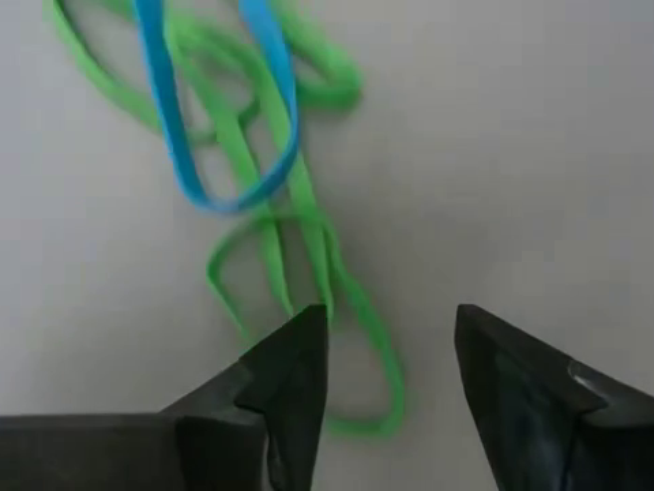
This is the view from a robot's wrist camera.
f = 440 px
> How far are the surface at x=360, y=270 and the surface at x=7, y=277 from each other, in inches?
3.4 inches
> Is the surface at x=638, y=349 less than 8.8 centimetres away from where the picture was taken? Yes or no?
no
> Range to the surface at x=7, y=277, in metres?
0.110 metres
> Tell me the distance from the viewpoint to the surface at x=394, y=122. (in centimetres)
11.6 centimetres
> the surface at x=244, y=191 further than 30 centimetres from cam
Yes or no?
no
